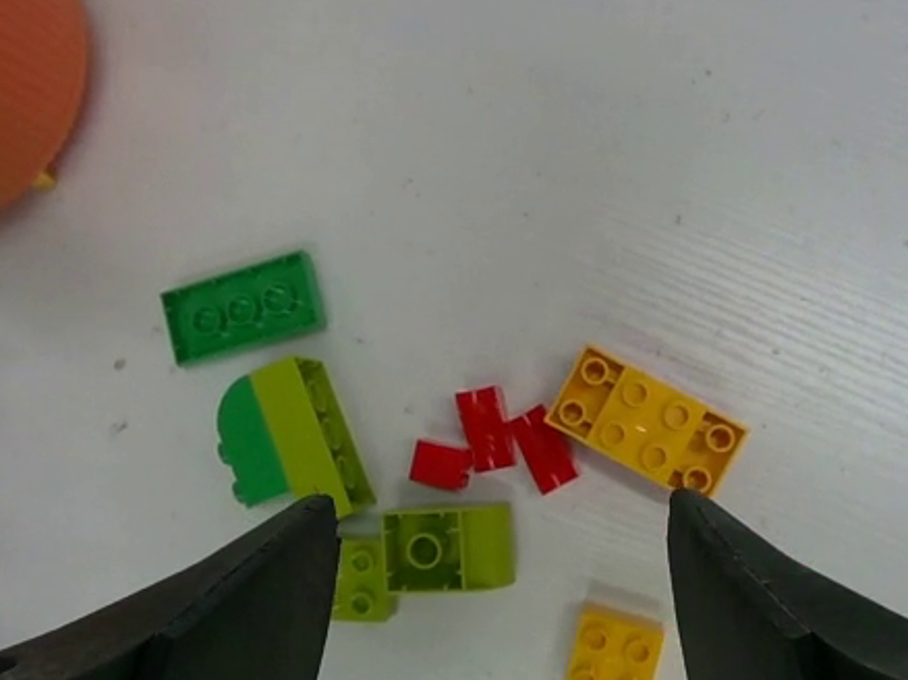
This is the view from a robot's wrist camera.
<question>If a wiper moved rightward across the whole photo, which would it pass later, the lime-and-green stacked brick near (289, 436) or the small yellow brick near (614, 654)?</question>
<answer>the small yellow brick</answer>
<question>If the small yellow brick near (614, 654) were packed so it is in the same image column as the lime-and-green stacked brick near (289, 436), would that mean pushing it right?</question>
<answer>no</answer>
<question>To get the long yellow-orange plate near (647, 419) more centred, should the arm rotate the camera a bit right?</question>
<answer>yes</answer>
